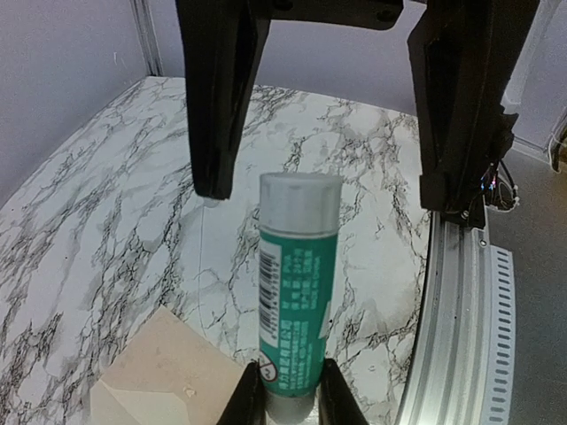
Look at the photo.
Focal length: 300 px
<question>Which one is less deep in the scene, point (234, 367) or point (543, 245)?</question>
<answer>Point (234, 367)</answer>
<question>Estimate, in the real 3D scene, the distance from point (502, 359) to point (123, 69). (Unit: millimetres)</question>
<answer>930 millimetres</answer>
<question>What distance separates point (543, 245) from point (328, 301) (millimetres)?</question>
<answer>455 millimetres</answer>
